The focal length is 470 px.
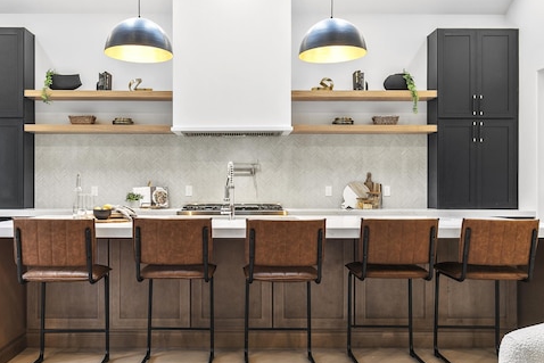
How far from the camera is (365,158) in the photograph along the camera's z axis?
19.4 feet

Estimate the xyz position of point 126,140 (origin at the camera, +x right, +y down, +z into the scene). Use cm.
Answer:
(-178, -50, 569)

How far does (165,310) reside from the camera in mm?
3174

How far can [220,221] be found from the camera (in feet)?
10.2

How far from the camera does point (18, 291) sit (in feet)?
9.94

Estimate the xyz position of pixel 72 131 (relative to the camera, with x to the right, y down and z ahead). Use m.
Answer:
(-2.28, -0.57, 5.24)

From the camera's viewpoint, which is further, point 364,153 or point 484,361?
point 364,153

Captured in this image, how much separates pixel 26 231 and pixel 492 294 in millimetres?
3060

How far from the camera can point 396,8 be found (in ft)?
19.3

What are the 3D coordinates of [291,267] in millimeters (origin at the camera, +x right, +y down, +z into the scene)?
(116, 519, 2836)

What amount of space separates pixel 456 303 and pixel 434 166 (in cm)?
261

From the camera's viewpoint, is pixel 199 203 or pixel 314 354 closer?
pixel 314 354

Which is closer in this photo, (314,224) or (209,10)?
(314,224)

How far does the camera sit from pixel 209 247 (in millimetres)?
2739

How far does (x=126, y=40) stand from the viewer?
3.20m

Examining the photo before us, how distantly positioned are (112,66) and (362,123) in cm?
315

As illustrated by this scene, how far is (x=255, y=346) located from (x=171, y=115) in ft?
11.0

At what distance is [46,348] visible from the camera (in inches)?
124

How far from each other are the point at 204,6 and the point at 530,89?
3.70 metres

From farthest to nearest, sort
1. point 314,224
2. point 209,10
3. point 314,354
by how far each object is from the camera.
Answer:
point 209,10 > point 314,354 > point 314,224

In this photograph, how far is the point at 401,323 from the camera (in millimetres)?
3354

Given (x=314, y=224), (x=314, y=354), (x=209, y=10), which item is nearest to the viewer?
(x=314, y=224)

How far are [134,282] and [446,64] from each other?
14.1ft
